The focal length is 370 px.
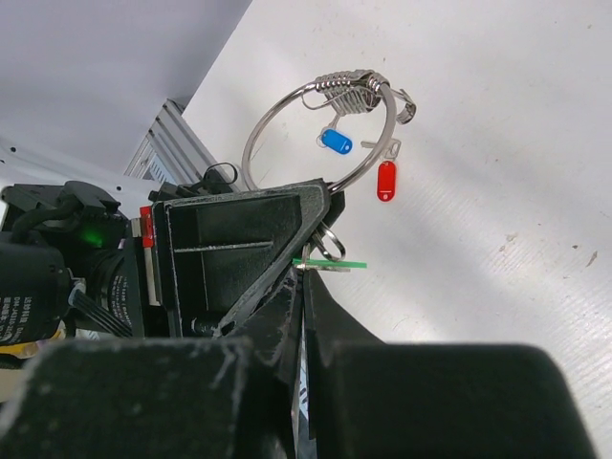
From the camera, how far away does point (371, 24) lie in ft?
1.593

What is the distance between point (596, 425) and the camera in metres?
0.319

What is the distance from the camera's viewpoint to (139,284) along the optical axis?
0.591 feet

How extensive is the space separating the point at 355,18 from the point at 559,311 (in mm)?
431

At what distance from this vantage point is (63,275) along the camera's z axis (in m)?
0.210

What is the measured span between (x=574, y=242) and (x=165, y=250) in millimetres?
354

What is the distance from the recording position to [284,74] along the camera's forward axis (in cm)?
56.0

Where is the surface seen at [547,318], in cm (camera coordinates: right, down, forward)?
(22.5, 8.1, 34.6)

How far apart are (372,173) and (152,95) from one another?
480 millimetres

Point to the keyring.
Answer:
(342, 80)

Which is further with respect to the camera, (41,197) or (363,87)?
(41,197)

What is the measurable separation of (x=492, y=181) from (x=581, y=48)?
146 millimetres

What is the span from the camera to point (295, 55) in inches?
21.78

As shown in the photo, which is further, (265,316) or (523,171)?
(523,171)

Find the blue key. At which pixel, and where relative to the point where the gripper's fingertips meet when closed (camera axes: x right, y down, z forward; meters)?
(336, 142), offset (0.039, -0.136, 0.340)

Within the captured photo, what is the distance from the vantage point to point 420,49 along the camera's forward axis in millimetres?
445

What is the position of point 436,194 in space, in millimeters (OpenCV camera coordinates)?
(144, -42, 416)

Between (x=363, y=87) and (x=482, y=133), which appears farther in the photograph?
(x=482, y=133)

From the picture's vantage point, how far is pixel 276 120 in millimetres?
559
